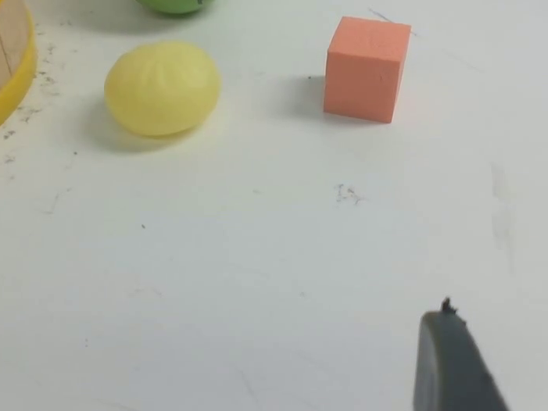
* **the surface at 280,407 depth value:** 23.4 centimeters.
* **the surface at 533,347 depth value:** 25.1 centimeters.
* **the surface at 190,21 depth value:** 41.4 centimeters.
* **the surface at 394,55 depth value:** 32.1 centimeters.
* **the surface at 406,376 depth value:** 24.3 centimeters.
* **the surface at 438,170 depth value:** 31.7 centimeters.
